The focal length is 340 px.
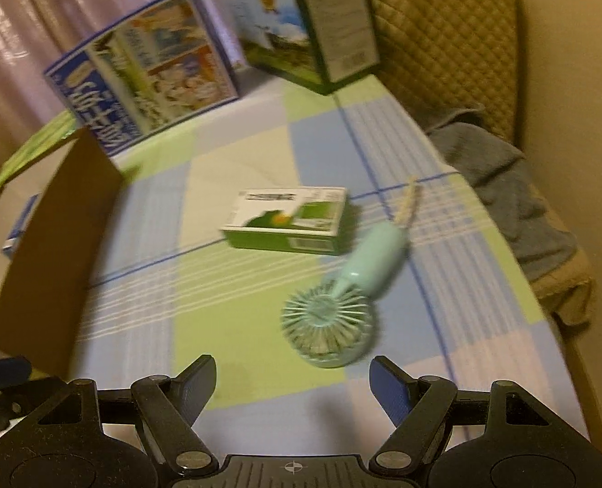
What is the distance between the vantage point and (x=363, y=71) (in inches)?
19.13

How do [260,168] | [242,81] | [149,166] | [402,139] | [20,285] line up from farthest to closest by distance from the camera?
[242,81], [149,166], [260,168], [402,139], [20,285]

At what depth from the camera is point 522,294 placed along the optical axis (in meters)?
0.238

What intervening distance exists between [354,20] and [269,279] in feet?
1.280

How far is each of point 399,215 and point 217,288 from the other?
189mm

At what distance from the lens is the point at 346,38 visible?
431mm

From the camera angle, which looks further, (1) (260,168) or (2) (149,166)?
(2) (149,166)

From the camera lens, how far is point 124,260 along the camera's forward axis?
1.275 feet

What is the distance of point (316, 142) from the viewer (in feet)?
1.375

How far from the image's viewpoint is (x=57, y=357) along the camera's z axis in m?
0.296

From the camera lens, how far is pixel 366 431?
0.212 meters

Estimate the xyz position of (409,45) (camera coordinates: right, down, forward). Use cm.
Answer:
(21.7, -40.7, 58.3)

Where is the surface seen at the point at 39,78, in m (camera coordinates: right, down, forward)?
(-1.218, -0.837, 1.127)

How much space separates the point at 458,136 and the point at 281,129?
1.173ft

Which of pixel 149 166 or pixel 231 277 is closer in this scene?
pixel 231 277

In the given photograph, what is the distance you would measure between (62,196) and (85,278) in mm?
112

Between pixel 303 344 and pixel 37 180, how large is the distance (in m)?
0.564

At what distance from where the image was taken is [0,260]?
1.413ft

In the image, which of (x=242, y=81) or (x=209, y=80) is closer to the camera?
(x=209, y=80)

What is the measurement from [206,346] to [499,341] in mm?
247

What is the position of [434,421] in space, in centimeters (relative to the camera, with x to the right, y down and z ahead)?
(3.1, 4.0, 6.7)

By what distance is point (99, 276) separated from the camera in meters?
0.387

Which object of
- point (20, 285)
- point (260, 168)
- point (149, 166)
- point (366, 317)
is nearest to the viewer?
point (366, 317)
